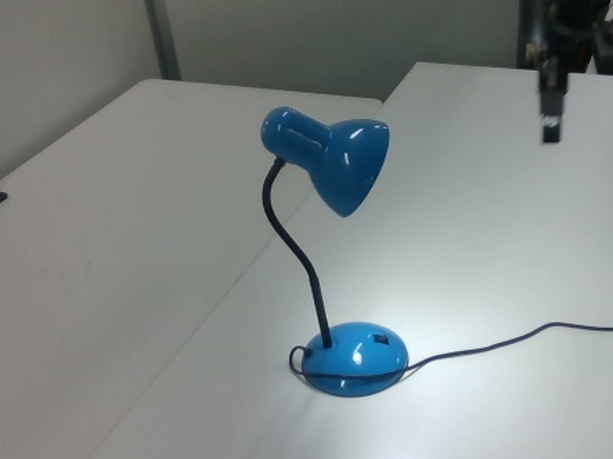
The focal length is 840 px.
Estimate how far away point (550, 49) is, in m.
0.93
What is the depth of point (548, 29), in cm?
91.7
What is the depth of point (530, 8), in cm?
92.0
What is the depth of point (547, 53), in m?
0.93
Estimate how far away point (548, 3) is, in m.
0.90
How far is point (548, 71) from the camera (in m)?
0.93
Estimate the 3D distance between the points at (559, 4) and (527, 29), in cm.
4.6
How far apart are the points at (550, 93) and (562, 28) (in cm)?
6.9
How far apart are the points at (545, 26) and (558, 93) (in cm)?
7.2
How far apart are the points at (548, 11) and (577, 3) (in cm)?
3.1
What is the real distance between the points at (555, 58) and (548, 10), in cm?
5.3
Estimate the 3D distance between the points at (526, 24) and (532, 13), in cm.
1.5
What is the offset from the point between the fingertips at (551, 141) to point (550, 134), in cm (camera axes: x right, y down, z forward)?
-0.5, -0.5, -1.7
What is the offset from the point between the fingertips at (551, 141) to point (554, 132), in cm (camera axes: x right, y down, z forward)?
-0.2, -0.8, -2.2
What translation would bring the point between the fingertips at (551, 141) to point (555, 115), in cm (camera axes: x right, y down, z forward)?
-0.3, -2.4, -3.6
